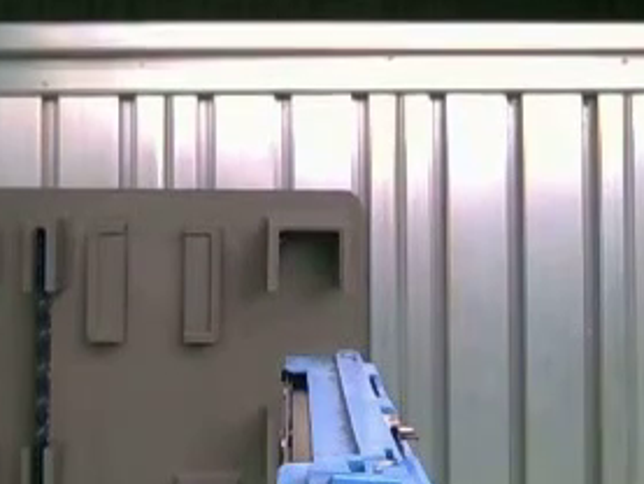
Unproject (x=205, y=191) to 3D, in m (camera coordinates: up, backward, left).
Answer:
(0.025, -0.459, 0.058)

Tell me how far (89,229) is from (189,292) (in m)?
0.06

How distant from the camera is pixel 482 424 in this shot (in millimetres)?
480

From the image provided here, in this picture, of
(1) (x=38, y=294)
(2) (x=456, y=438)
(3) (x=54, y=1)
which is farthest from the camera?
(3) (x=54, y=1)

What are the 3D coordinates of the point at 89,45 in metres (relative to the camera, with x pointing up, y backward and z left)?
(0.100, -0.459, 0.118)

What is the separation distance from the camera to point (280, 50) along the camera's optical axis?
46.6cm

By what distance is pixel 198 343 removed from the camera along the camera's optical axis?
0.46m

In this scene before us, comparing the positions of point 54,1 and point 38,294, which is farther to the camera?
point 54,1

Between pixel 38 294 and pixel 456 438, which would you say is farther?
pixel 456 438

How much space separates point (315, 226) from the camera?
1.434 feet

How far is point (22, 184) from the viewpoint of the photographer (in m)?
0.46

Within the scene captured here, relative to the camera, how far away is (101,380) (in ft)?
1.50

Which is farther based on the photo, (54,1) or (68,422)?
(54,1)

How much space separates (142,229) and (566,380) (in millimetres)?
229

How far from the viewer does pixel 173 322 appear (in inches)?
18.06

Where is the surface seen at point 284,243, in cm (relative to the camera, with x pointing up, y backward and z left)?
(0.0, -46.1, 1.9)

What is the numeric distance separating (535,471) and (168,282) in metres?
0.21

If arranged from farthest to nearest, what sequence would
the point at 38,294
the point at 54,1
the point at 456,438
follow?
1. the point at 54,1
2. the point at 456,438
3. the point at 38,294

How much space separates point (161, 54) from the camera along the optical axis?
1.516 ft

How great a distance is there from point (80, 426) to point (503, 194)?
0.799 feet

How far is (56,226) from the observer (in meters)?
0.44

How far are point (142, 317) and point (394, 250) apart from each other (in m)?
0.13

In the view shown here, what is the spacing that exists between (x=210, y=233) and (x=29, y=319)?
0.327 feet
